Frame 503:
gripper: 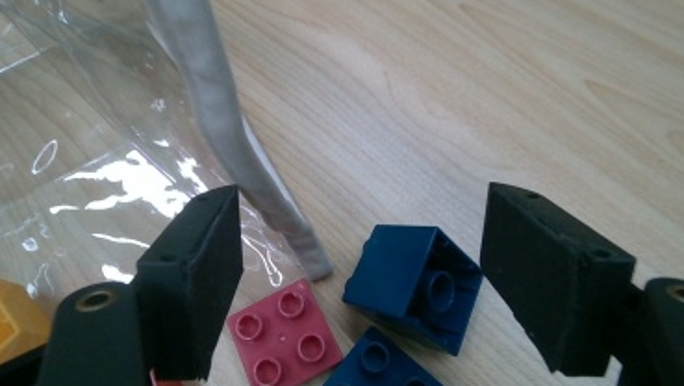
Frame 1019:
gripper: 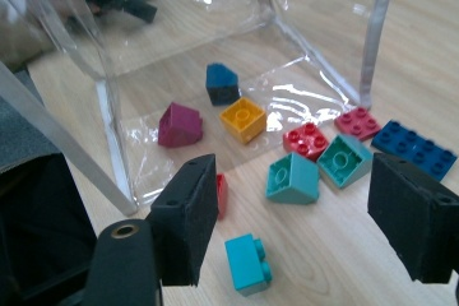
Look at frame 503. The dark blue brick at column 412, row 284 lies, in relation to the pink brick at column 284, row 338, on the right side of it in the image.
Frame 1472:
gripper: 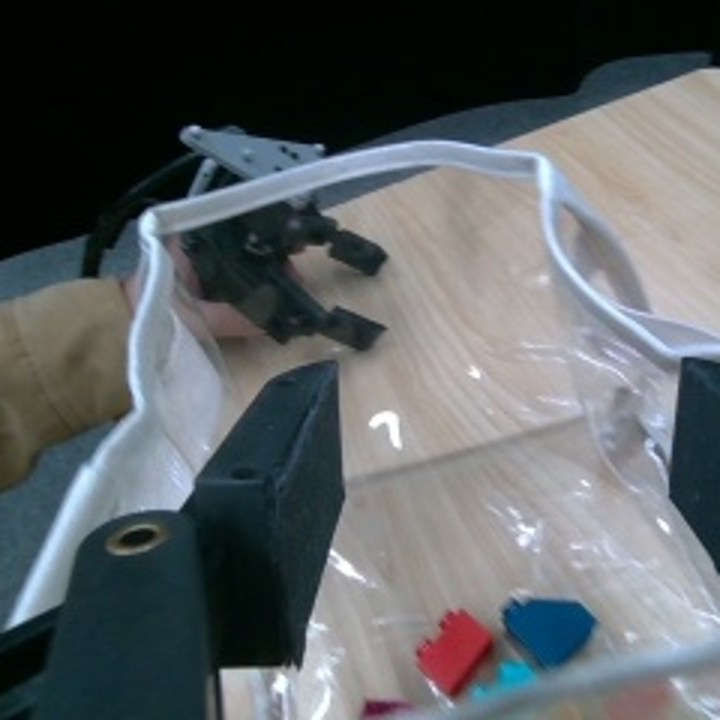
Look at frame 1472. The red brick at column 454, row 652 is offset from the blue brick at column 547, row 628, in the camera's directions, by 41 mm left, 13 mm down and 6 mm forward.
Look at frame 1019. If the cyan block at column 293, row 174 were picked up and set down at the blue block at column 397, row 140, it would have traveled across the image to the right.
